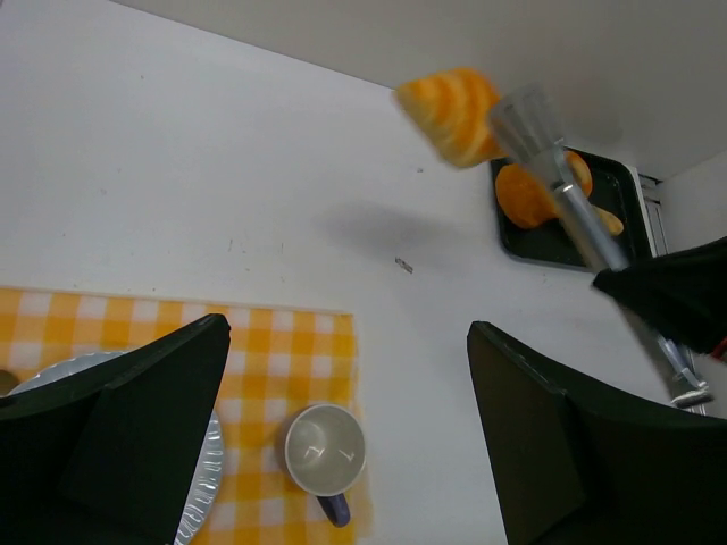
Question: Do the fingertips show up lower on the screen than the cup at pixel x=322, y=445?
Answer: No.

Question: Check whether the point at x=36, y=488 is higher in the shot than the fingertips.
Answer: No.

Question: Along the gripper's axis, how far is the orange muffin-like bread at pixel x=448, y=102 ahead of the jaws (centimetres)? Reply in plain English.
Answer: Roughly 25.1 cm ahead of the tips.

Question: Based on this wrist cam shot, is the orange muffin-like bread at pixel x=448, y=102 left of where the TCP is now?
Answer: No.

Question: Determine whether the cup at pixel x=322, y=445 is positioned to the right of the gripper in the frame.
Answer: No.

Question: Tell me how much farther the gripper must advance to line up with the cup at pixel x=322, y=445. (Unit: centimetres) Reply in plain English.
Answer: Roughly 8.0 cm ahead of the tips.

